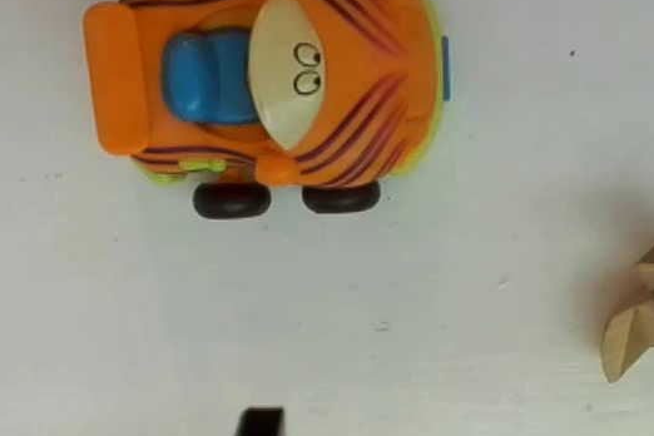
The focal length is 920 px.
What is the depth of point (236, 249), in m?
0.38
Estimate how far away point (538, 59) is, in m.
0.35
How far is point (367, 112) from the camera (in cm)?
32.1
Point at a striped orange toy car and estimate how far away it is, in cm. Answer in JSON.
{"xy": [272, 73], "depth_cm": 31.2}
